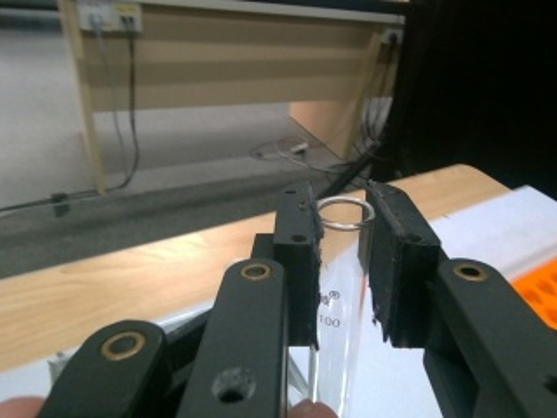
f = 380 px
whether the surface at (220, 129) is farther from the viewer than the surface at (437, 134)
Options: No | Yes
Yes

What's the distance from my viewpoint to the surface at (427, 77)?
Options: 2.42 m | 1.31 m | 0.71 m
1.31 m

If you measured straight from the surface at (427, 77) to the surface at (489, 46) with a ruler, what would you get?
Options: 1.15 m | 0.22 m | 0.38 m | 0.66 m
0.22 m

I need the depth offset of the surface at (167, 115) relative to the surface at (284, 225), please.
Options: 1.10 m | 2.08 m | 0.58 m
2.08 m

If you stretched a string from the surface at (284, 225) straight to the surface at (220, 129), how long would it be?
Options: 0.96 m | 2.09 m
2.09 m

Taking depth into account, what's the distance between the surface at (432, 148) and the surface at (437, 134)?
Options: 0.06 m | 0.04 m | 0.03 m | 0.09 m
0.06 m

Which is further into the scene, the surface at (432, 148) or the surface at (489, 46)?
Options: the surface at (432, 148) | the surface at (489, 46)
the surface at (432, 148)

